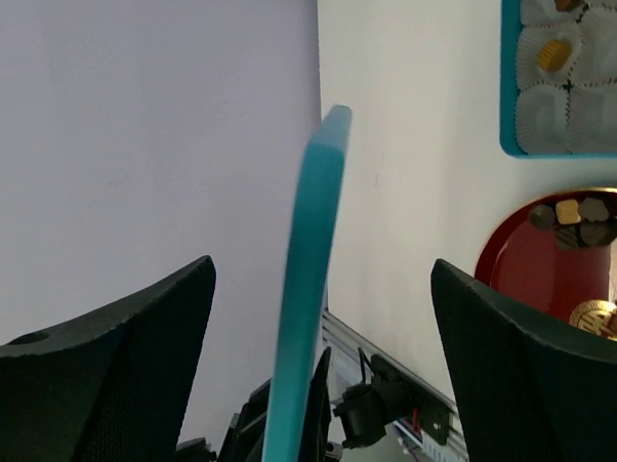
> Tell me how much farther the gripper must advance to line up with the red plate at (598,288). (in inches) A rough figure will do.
In the pointing direction, the distance still to close between the jaws and the red plate at (598,288) is 5 inches.
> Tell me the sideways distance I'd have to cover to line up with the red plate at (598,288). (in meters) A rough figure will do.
Taken left-right from the claw, the red plate at (598,288) is located 0.27 meters right.
